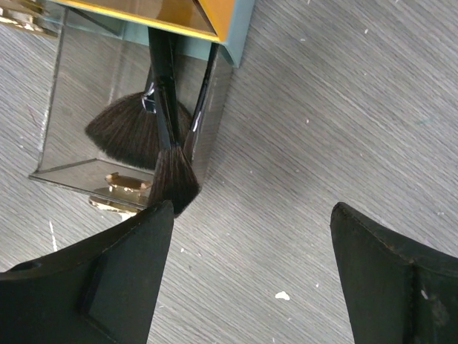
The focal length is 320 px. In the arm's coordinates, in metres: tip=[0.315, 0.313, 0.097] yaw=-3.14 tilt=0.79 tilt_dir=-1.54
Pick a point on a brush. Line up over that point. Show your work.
Brush: pixel (175, 187)
Spot straight below the gripper: (254, 185)
Gap right in the image ≈ -0.038 m
Gap up in the image ≈ 0.008 m
Image right, in the arm's axes = (cos(yaw), sin(yaw)) = (cos(-3.14), sin(-3.14)) = (-1.000, -0.002)
Image up, in the arm's axes = (-sin(yaw), cos(yaw)) = (0.002, -1.000)
Move = gap right × image right + gap up × image up = -0.038 × (-1.000, -0.002) + 0.008 × (0.002, -1.000) = (0.038, -0.008) m
Goal = tip + move = (0.315, 0.313) + (0.038, -0.008) = (0.353, 0.305) m
Distance to move = √(0.038² + (-0.008)²) = 0.039 m
Lined up before the move (within 0.02 m)? 0.039 ≥ 0.02, so no
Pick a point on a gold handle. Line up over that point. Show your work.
Gold handle: pixel (11, 18)
Spot straight below the gripper: (254, 185)
Gap right in the image ≈ -0.131 m
Gap up in the image ≈ 0.098 m
Image right, in the arm's axes = (cos(yaw), sin(yaw)) = (cos(-3.14), sin(-3.14)) = (-1.000, -0.002)
Image up, in the arm's axes = (-sin(yaw), cos(yaw)) = (0.002, -1.000)
Move = gap right × image right + gap up × image up = -0.131 × (-1.000, -0.002) + 0.098 × (0.002, -1.000) = (0.131, -0.098) m
Goal = tip + move = (0.315, 0.313) + (0.131, -0.098) = (0.446, 0.215) m
Distance to move = √(0.131² + (-0.098)²) = 0.164 m
Lined up before the move (within 0.02 m)? 0.164 ≥ 0.02, so no
